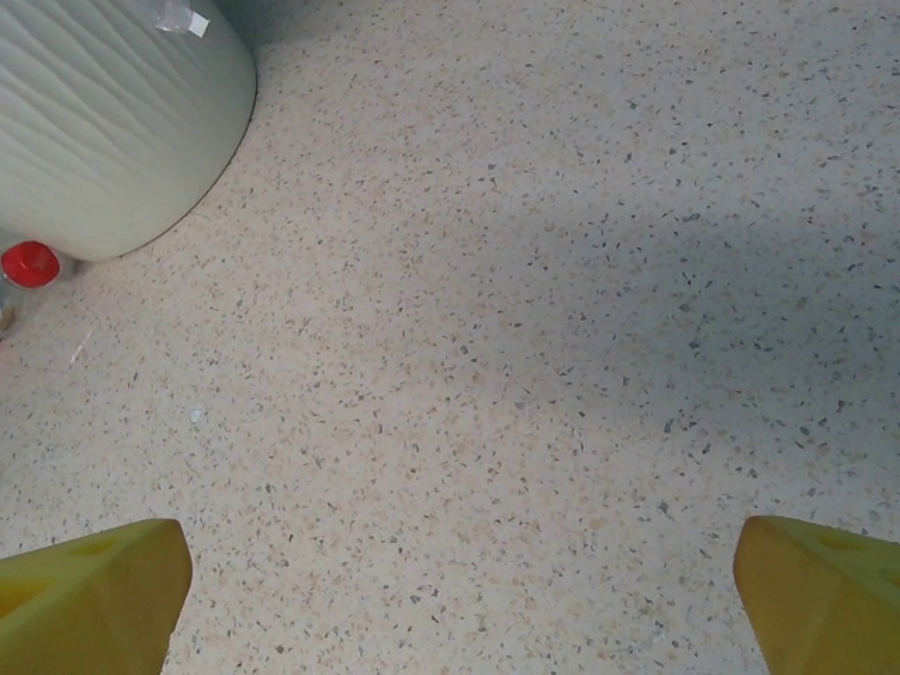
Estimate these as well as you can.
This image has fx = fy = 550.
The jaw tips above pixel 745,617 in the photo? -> Yes.
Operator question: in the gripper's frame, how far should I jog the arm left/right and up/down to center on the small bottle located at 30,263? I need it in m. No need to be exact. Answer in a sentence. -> It's 0.29 m to the left and 0.04 m down in the gripper's frame.
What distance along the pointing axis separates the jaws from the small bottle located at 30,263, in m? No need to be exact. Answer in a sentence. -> Along the gripper's pointing direction, the small bottle located at 30,263 lies ahead of the fingertips by 0.29 m.
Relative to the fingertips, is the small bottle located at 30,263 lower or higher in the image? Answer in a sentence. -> The small bottle located at 30,263 is higher in the image.
